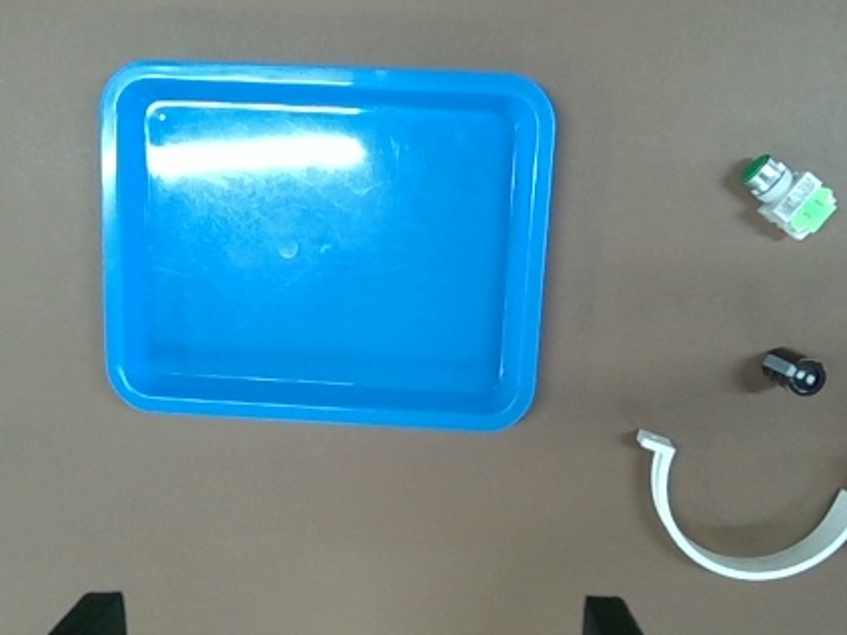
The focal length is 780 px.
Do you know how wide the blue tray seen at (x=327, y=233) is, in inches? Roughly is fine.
About 13 inches, judging by the image.
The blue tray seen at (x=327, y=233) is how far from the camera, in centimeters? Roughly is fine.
That's 61 centimeters.
